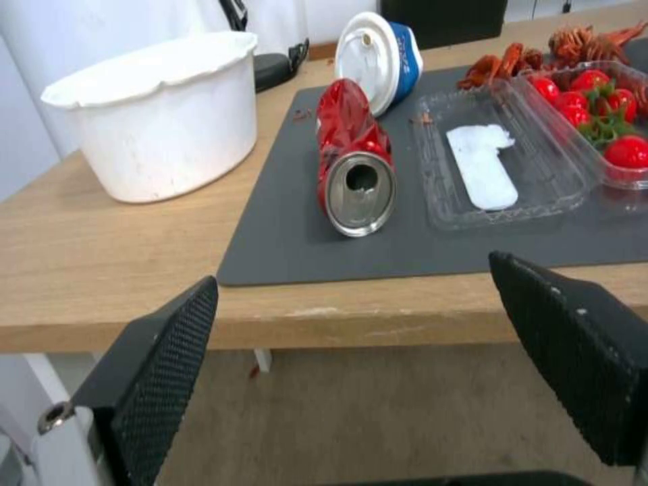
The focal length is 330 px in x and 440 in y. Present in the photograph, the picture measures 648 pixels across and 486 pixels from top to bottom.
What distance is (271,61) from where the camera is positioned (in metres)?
0.646

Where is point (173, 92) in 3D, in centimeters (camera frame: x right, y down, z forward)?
(-13.8, -10.7, 30.2)

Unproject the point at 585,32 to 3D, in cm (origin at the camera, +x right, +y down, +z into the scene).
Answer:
(36.7, -22.3, 45.0)

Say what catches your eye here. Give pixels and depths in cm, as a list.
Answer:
- red drink can [352,163]: 23.4 cm

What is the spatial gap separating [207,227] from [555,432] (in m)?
1.016

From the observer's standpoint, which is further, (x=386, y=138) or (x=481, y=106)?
(x=481, y=106)

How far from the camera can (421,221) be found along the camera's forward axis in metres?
0.263

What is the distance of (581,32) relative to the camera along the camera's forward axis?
0.452 metres

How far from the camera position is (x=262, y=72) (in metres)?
0.607

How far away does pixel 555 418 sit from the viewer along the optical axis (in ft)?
2.963

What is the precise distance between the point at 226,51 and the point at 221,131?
5.78 inches

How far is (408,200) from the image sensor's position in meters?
0.285

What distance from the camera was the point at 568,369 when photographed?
80 millimetres

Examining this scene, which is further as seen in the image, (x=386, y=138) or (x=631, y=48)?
(x=631, y=48)

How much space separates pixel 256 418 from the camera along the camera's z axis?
1.035 m

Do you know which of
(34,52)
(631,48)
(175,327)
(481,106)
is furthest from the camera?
(34,52)

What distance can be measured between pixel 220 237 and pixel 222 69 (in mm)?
126

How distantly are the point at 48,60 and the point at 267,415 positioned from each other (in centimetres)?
93.2
